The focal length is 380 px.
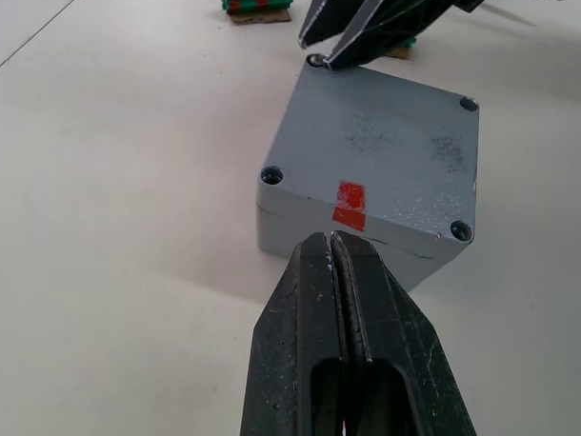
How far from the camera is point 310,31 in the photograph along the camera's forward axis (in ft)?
0.516

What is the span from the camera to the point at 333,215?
0.416 feet

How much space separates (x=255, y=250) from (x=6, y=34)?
20.6 centimetres

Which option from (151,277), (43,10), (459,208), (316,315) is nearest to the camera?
(316,315)

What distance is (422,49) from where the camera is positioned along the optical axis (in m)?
0.254

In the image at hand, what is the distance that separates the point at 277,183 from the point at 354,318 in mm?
70

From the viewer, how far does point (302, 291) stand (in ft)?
0.221

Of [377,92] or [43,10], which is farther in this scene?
[43,10]

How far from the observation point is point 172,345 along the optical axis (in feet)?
0.481

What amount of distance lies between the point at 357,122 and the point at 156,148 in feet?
0.351

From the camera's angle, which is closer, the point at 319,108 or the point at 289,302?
the point at 289,302

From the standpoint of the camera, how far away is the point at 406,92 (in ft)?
0.484

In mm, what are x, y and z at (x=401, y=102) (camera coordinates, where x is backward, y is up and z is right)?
(-145, 45, 43)

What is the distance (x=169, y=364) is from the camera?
0.144 m

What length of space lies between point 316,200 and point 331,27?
8.5 centimetres

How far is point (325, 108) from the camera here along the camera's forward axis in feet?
0.454

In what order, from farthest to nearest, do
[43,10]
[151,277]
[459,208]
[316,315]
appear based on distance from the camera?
[43,10] → [151,277] → [459,208] → [316,315]

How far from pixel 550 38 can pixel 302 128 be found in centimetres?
26.3

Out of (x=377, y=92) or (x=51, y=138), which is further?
(x=51, y=138)

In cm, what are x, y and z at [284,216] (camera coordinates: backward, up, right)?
(-13.6, 0.1, -0.2)

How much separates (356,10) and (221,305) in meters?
0.138

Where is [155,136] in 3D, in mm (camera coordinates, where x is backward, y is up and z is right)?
(-194, 42, -70)

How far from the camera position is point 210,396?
0.139 metres
